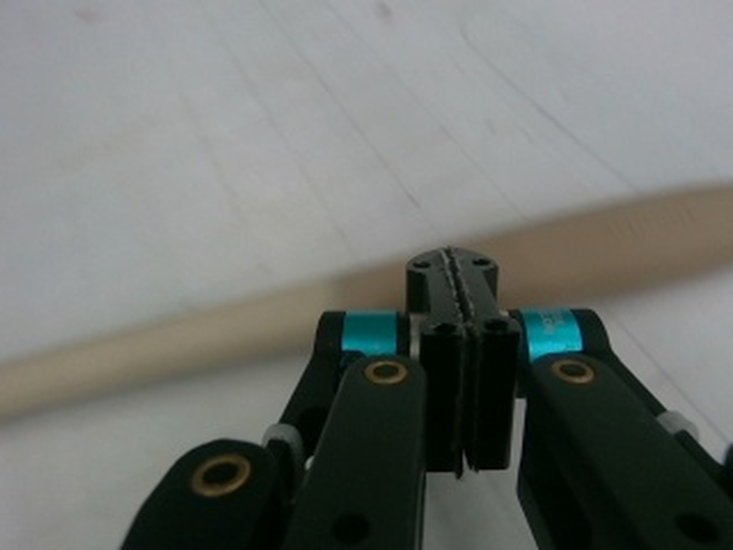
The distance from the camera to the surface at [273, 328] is 13.1 cm.
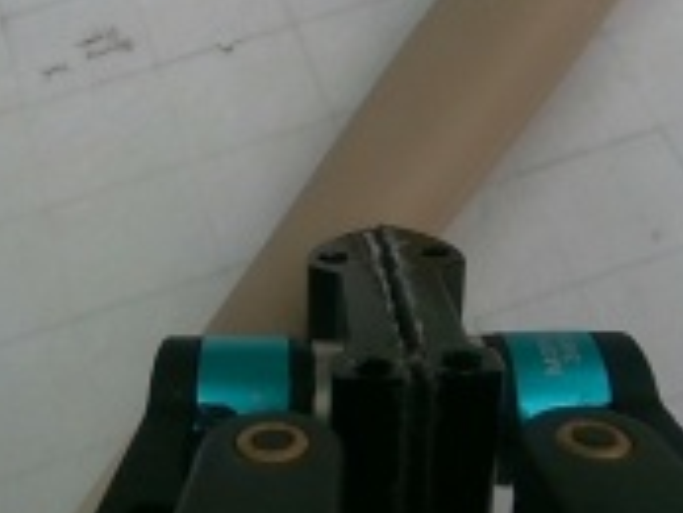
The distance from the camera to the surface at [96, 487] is 11.1 cm.
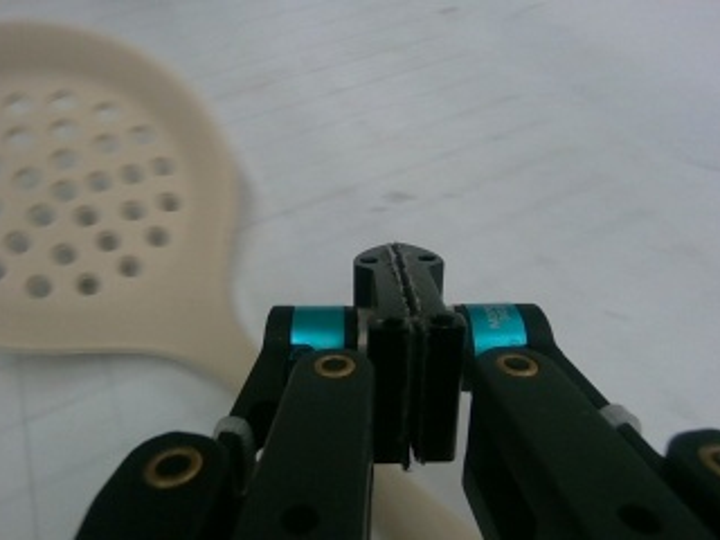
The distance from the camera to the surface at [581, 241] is 17.3 cm.
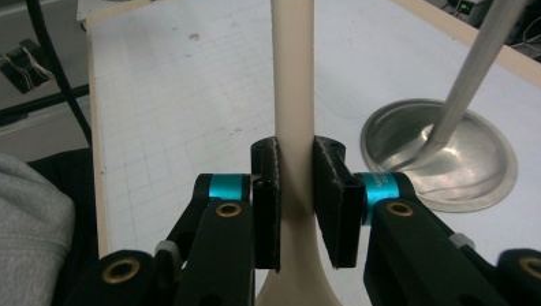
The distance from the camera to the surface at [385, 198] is 7.2 cm.
